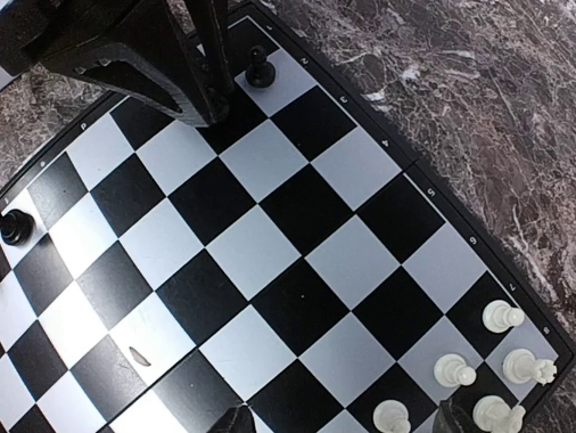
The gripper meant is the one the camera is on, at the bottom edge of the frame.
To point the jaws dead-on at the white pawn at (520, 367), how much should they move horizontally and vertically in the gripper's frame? Right 3.3 inches and down 1.7 inches
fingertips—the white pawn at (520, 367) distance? Around 4.4 inches
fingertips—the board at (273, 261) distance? Around 3.7 inches
